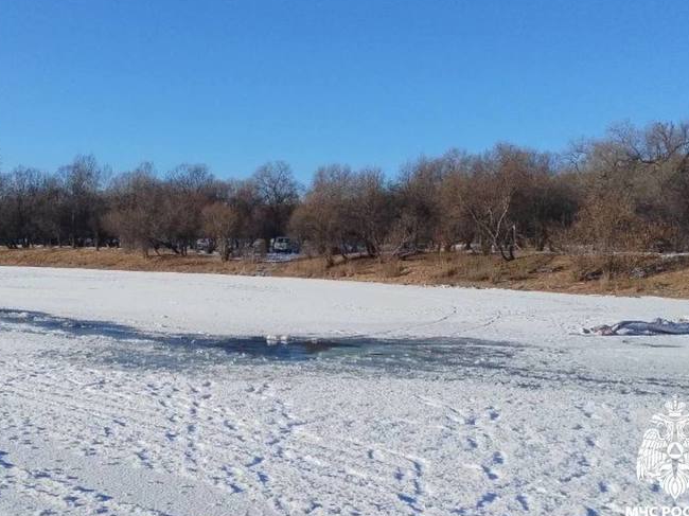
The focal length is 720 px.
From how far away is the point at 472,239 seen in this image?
5535 centimetres

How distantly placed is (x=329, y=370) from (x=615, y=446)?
5.97 m

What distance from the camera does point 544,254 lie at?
4492 centimetres

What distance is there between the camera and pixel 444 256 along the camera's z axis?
48.4m

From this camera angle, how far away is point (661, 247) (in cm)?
4000

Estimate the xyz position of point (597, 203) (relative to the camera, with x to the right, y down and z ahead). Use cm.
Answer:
(1340, -287, 3776)

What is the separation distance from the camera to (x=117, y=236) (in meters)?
77.7

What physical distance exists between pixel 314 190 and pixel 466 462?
56456 millimetres

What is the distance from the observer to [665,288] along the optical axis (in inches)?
1293

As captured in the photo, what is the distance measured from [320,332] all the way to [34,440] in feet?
36.7

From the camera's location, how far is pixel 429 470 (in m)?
6.81

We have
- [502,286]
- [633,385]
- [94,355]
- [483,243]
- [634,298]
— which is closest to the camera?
[633,385]

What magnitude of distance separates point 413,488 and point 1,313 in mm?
20947

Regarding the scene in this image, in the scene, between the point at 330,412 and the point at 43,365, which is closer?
the point at 330,412

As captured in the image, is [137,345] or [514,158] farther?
[514,158]

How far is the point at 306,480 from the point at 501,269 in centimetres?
3608

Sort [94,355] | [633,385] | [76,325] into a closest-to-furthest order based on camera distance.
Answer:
[633,385]
[94,355]
[76,325]

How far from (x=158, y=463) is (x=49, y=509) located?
4.39 ft

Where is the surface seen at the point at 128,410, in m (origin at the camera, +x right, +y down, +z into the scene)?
(-2.74, 1.94, 9.24)

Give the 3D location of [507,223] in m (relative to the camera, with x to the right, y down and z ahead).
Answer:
(10.81, -2.32, 47.46)

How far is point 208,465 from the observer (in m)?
6.94

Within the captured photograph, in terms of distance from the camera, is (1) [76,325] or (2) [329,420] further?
(1) [76,325]

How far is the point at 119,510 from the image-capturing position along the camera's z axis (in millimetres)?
5763
